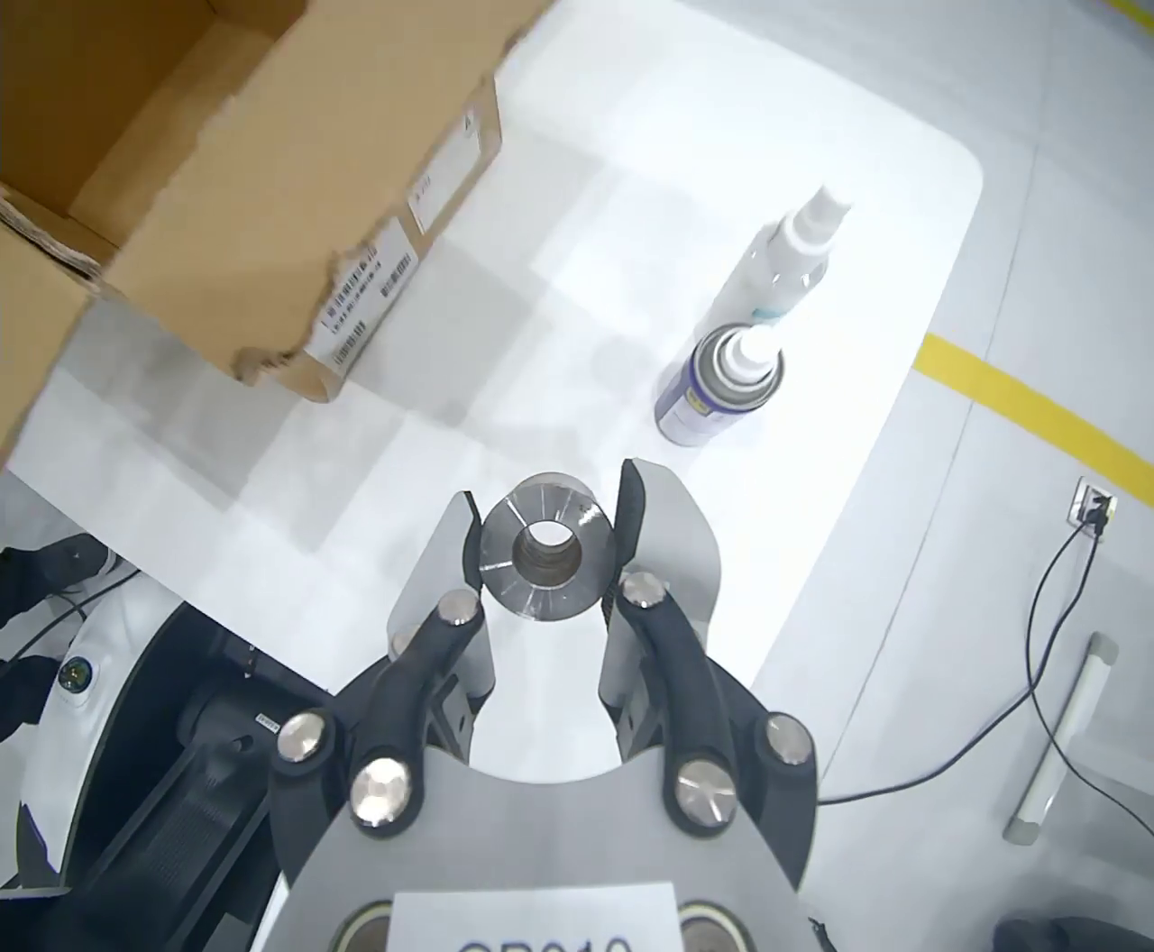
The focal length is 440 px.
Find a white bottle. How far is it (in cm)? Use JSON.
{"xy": [783, 266], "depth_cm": 19.9}
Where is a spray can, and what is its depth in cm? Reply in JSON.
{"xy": [735, 368], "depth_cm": 19.6}
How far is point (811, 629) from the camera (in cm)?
83.1
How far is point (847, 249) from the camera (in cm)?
31.4
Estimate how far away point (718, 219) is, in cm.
31.1
